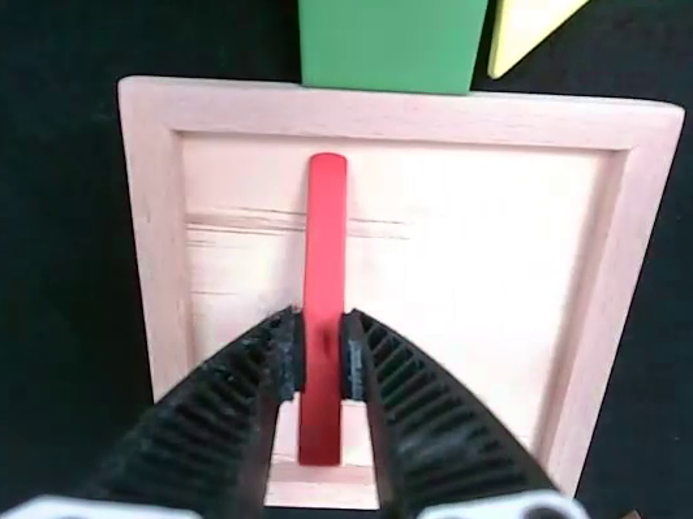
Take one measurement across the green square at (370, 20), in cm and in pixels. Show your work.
Physical span ≈ 3.8 cm
Opposite edges: (298, 20), (483, 20)
Span in pixels = 483 − 298 = 185 px
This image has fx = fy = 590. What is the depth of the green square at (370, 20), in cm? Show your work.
Distance = focal length × physical span / span in pixels = 590 × 3.8 / 185 = 12.1 cm
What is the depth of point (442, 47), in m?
0.13
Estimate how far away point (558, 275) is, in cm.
16.0
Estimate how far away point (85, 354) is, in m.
0.17
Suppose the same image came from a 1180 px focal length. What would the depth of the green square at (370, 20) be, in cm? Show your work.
Distance = focal length × physical span / span in pixels = 1180 × 3.8 / 185 = 24.2 cm
